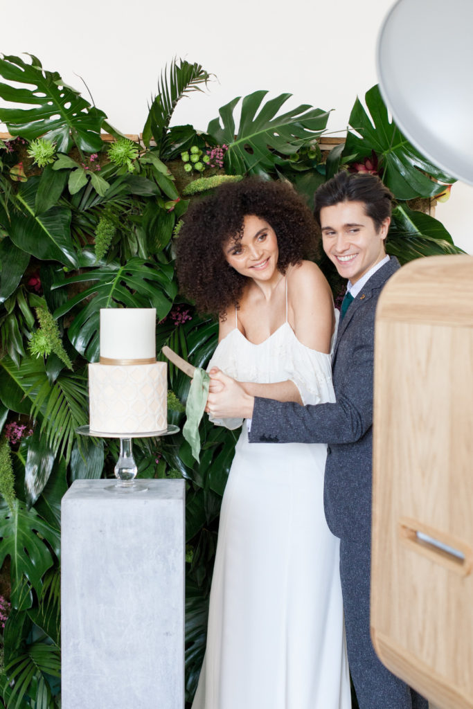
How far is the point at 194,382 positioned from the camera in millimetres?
1711

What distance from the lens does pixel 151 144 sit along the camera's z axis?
2.56 metres

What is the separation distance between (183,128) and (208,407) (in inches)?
46.1

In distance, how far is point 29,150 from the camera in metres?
2.39

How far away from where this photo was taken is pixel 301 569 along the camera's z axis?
1860 mm

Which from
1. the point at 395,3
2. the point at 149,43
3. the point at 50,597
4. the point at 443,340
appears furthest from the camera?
the point at 149,43

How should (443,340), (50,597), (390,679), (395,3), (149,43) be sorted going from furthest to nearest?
(149,43) → (50,597) → (390,679) → (395,3) → (443,340)

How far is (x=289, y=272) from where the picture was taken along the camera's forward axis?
6.59ft

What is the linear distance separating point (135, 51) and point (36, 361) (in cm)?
143

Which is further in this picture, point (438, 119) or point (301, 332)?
point (301, 332)

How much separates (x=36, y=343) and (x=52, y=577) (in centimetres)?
84

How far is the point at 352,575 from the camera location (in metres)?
1.75

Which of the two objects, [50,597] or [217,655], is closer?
[217,655]

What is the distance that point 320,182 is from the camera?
2.47 metres

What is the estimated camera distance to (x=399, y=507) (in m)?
0.92

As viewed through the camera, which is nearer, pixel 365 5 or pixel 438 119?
pixel 438 119

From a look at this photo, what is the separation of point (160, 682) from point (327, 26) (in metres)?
2.65

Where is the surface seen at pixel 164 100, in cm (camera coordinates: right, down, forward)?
(-25, -88, 239)

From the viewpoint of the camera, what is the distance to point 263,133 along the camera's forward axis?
244 cm

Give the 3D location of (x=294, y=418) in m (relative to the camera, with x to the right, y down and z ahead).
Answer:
(0.14, 0.16, 1.70)

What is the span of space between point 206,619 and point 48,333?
3.79 feet

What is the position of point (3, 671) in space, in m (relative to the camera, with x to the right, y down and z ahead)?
(-0.82, 1.11, 2.43)

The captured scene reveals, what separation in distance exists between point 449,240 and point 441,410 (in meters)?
1.76
